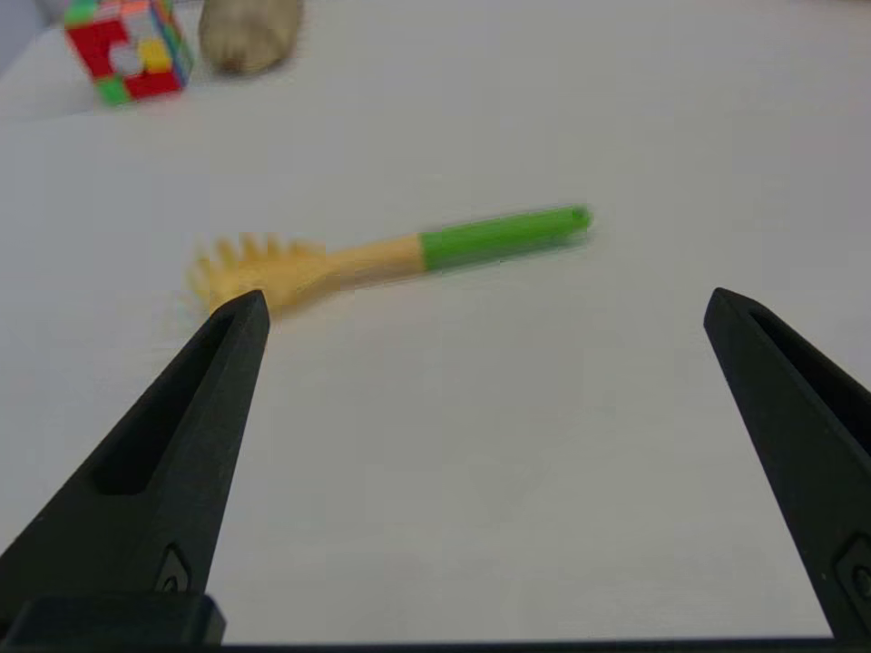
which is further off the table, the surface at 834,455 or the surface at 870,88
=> The surface at 834,455.
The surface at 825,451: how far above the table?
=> 0.101 m.
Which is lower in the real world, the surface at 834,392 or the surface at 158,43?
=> The surface at 158,43.
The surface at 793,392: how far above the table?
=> 0.100 m.
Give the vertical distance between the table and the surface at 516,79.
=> 0.000 m.
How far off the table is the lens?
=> 0.180 m.
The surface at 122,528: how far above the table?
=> 0.118 m.
